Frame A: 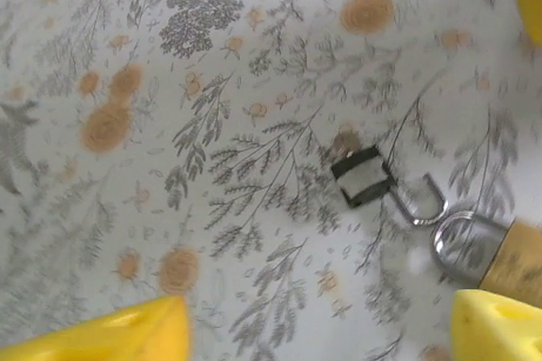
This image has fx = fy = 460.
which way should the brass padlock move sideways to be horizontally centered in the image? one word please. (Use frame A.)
left
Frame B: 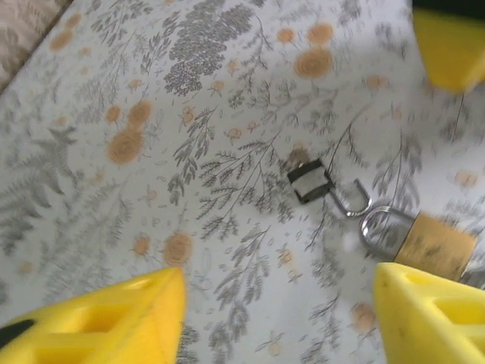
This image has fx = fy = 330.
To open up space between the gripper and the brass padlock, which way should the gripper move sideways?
left
